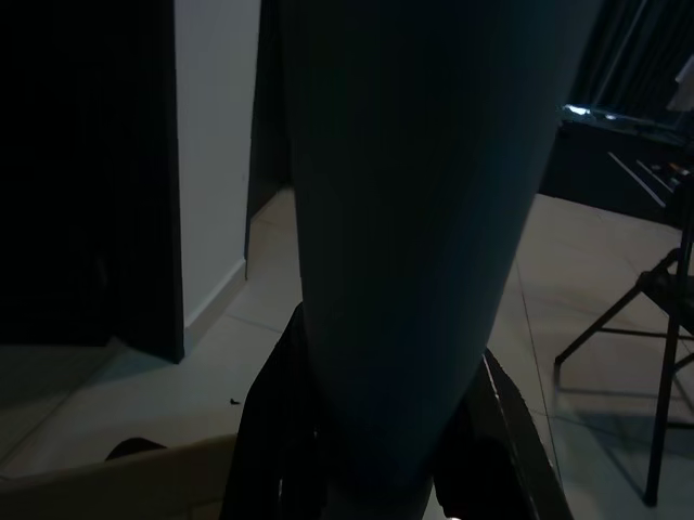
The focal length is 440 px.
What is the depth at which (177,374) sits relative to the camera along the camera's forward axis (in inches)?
39.10

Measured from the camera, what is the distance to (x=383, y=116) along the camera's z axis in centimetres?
4.6

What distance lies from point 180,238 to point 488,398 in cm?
87.6

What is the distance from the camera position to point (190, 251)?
934mm

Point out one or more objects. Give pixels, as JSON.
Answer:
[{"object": "broom handle", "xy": [418, 248]}]

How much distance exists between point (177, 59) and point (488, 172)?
0.792 meters

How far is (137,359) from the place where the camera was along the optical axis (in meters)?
1.007

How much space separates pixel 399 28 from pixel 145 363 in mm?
1094

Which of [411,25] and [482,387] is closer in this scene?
[411,25]

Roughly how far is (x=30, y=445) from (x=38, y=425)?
0.040m

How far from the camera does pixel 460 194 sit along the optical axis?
5.0 cm

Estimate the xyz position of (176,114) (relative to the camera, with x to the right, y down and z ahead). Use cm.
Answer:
(-29.2, -25.1, 75.3)

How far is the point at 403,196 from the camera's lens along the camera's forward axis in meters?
0.051

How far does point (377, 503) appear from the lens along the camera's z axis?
7.4 cm

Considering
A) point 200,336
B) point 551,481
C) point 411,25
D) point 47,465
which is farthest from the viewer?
point 200,336

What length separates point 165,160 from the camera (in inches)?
30.35

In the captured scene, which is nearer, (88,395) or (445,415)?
(445,415)

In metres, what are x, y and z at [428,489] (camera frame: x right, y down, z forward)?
(0.014, 0.040, 0.078)
